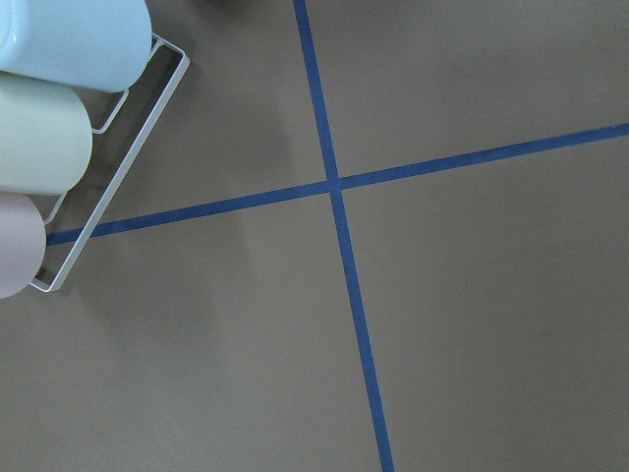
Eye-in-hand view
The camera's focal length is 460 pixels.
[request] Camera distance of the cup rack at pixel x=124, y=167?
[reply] 380 mm
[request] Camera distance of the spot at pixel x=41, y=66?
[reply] 253 mm
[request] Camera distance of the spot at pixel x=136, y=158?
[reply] 387 mm
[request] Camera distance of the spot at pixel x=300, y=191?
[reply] 383 mm
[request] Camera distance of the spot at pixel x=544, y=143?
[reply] 377 mm
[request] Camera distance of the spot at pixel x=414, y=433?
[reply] 381 mm
